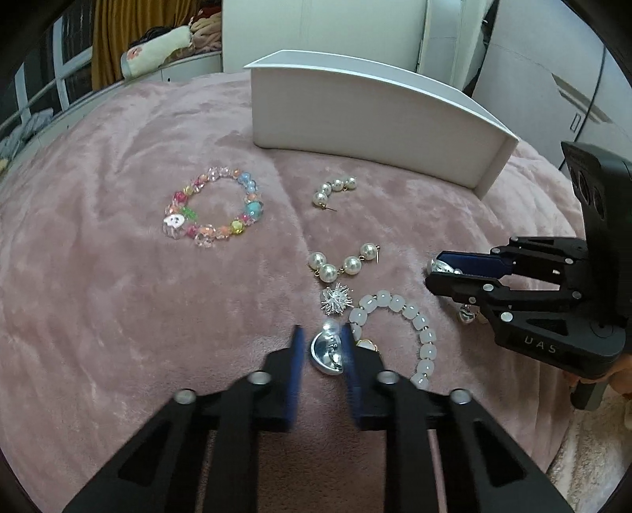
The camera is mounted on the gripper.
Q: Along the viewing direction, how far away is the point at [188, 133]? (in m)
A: That's 0.214 m.
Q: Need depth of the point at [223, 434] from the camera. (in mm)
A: Close to 50 mm.
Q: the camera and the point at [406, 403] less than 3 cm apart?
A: no
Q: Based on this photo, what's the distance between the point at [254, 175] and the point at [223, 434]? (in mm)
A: Estimated: 195 mm.
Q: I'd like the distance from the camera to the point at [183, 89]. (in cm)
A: Close to 36.4 cm.
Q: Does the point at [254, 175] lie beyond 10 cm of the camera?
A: yes
